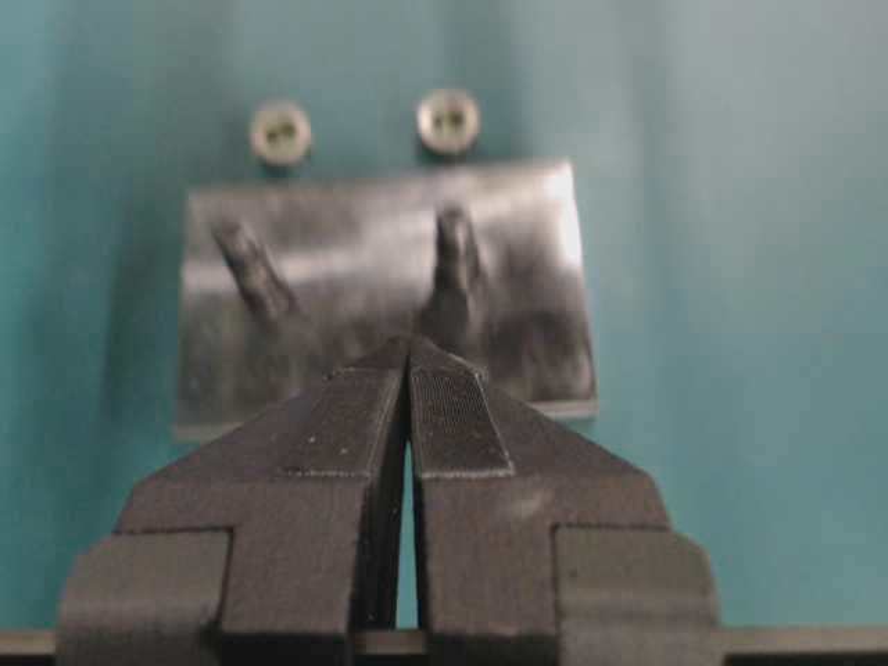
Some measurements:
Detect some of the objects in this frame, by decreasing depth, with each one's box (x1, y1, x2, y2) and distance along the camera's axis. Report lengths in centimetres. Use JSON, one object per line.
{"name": "round metal nut", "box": [250, 101, 312, 168], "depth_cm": 37.4}
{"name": "round metal nut", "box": [416, 90, 480, 157], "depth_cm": 36.9}
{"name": "shiny metal plate", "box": [175, 161, 597, 440], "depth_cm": 31.0}

